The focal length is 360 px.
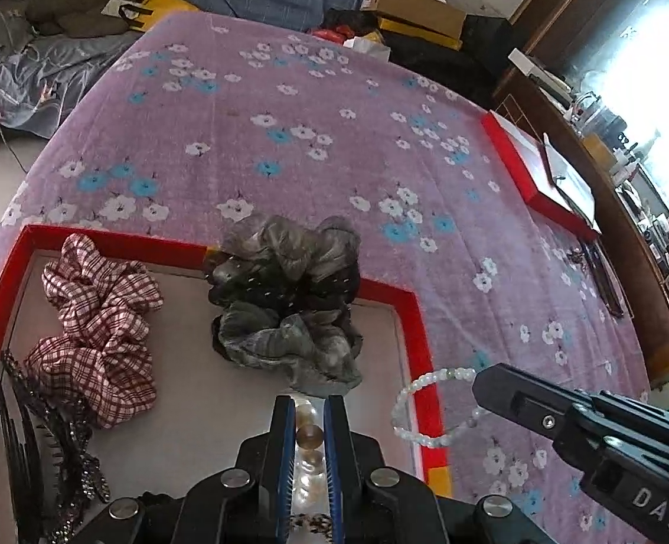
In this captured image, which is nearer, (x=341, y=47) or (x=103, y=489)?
(x=103, y=489)

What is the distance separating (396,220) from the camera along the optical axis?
343mm

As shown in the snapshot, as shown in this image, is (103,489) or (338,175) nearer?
(103,489)

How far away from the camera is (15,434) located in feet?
0.309

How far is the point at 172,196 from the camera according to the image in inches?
9.80

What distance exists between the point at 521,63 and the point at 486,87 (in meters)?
0.213

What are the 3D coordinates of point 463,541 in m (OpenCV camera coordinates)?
(0.030, 0.057, 0.060)

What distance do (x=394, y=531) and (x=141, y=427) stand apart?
0.477 feet

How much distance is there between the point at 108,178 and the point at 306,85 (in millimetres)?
293

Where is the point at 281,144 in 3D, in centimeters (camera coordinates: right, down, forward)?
(-4.9, -12.4, 33.5)

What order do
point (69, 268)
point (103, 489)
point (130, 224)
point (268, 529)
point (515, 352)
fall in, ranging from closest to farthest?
1. point (268, 529)
2. point (103, 489)
3. point (69, 268)
4. point (130, 224)
5. point (515, 352)

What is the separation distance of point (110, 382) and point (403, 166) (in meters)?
0.368

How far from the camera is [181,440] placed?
157mm

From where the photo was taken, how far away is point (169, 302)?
0.195 m

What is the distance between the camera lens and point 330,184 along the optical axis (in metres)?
0.331

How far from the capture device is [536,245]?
0.463m

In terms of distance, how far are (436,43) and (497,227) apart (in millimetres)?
1072

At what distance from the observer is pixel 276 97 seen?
1.259 ft

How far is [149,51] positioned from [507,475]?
58.3 cm

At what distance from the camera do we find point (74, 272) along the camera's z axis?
0.151 meters

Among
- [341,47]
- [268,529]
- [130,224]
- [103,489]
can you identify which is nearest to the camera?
[268,529]

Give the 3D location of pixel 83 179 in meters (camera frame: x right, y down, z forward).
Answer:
(-0.185, -0.076, 0.219)

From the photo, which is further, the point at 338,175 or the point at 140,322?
the point at 338,175
